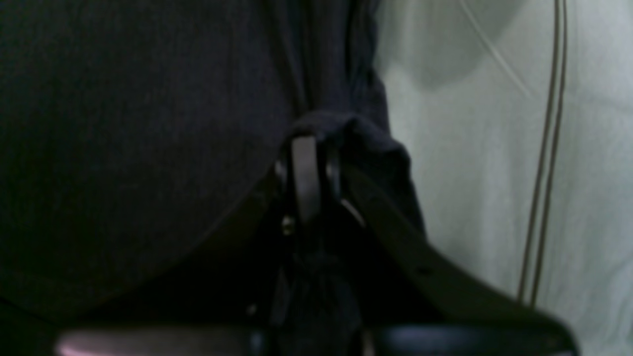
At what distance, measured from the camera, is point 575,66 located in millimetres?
190

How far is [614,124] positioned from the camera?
0.19 metres

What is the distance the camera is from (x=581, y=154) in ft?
0.61

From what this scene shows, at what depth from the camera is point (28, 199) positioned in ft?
0.62

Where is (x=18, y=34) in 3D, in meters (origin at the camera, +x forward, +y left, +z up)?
(0.196, 0.223, 0.107)

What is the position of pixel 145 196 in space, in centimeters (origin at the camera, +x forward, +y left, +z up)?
(18.7, 11.9, -1.3)

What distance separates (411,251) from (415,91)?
0.531 feet

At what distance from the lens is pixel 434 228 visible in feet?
0.61

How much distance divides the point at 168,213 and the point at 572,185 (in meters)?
0.28

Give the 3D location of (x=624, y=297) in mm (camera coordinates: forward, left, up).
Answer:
(176, -204, -80)

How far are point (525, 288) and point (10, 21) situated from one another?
41.7 centimetres

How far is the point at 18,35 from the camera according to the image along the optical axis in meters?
0.20

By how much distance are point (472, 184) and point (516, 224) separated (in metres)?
0.04

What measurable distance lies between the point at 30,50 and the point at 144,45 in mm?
87

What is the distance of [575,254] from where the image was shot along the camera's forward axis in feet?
0.59

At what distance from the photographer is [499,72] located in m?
0.19

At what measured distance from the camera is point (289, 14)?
0.617 feet

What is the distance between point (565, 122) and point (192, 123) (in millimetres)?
261
